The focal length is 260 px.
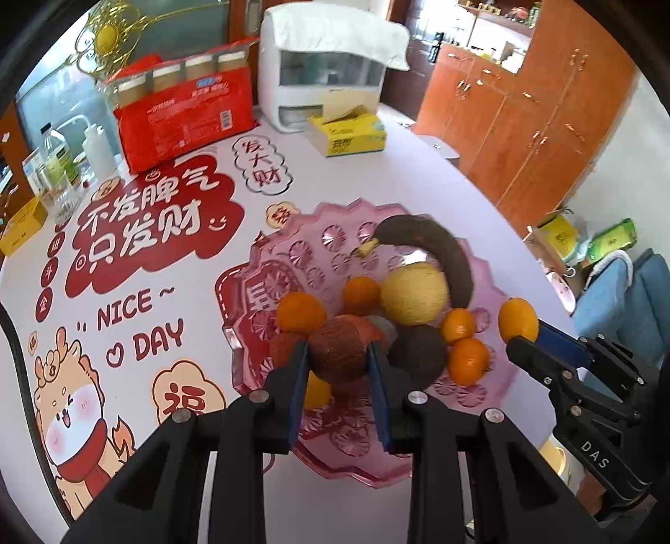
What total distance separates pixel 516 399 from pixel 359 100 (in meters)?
0.56

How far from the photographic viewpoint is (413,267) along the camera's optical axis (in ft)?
0.77

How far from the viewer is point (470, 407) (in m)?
0.19

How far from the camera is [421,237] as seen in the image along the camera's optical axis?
0.847 ft

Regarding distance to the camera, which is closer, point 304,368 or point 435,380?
point 304,368

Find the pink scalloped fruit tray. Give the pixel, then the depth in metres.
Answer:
[293, 234], 0.253 metres

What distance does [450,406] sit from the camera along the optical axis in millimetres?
205

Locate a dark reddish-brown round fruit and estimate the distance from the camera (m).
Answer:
(338, 350), 0.112 m

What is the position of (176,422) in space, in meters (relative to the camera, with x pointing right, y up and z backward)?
(-0.049, -0.044, -0.062)

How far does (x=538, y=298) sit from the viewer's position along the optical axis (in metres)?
0.34

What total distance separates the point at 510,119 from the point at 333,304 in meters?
1.82

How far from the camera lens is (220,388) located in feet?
0.72

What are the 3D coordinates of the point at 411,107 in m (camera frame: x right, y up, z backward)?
(0.889, 1.999, -2.321)

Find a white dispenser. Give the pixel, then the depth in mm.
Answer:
(323, 71), 380 mm

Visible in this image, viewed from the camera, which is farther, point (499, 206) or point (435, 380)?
point (499, 206)

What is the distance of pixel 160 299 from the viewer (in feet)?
0.84

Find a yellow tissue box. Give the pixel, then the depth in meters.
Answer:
(348, 134), 0.413 meters

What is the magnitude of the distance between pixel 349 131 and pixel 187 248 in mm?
342

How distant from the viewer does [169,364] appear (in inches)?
8.73

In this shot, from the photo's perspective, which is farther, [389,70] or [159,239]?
[389,70]

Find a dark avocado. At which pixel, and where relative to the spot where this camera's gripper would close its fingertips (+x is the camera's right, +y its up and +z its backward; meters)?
[419,354], offset (0.075, -0.026, -0.078)

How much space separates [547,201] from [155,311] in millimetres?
1888
